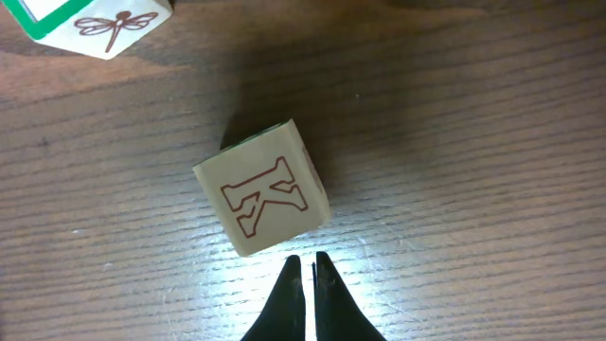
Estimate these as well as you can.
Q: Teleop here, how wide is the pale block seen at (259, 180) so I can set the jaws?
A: The real width of the pale block seen at (259, 180) is roughly 1.2 inches.
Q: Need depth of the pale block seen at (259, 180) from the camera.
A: From the viewpoint of this photo, the pale block seen at (259, 180) is 3.5 inches away.
